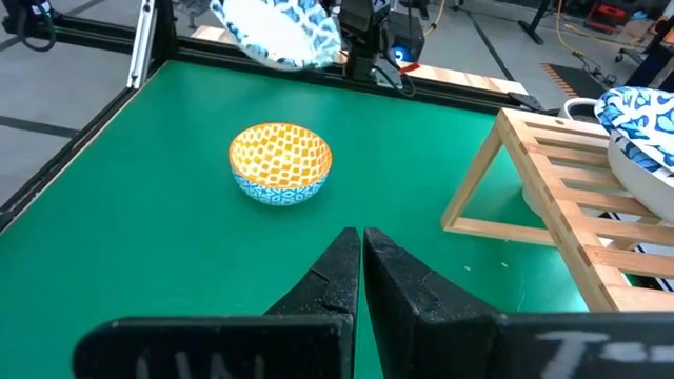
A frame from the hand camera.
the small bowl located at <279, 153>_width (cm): 11.5
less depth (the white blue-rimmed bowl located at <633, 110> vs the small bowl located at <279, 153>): white blue-rimmed bowl
